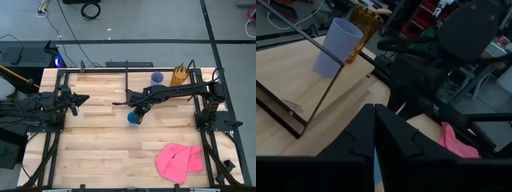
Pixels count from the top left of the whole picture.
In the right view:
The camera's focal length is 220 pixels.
How far is it from the fingertips to the lavender cup @ (338, 46)?
[A] 0.192 m [B] 0.757 m [C] 0.381 m
[C]
